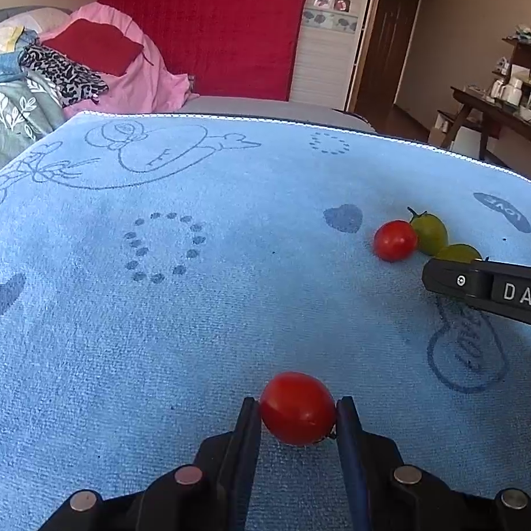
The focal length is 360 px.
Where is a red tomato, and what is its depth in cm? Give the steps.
Position in the image: (296, 403)
Edges: (297, 372), (297, 445)
Apparent span = 445 − 372 = 73 px
Physical span ≈ 2.5 cm
Distance = focal length × physical span / apparent span = 360 × 2.5 / 73 = 12.3 cm
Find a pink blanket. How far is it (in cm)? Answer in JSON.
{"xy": [146, 89], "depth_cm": 120.5}
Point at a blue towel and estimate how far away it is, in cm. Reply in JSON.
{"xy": [91, 323], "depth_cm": 15.1}
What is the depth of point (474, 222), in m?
0.29
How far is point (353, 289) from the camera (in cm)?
20.1
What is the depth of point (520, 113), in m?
1.46
